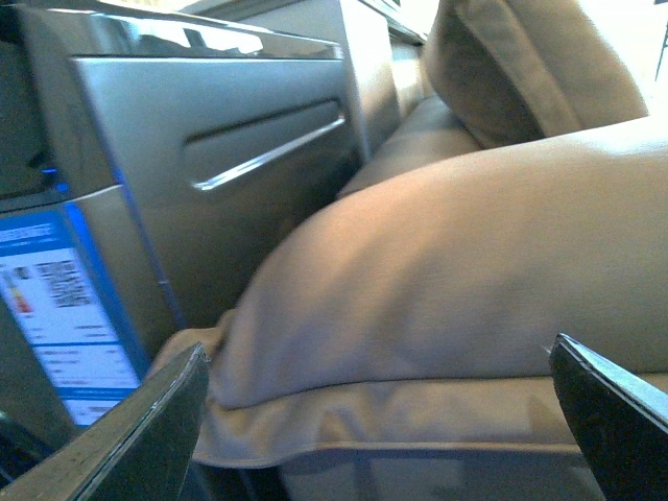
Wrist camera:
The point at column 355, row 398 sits 20.3 cm from the camera.
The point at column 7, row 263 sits 22.0 cm from the camera.
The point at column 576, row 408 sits 8.9 cm from the camera.
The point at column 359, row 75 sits 55.7 cm from the camera.
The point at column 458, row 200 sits 20.3 cm from the camera.
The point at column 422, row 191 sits 21.6 cm from the camera.
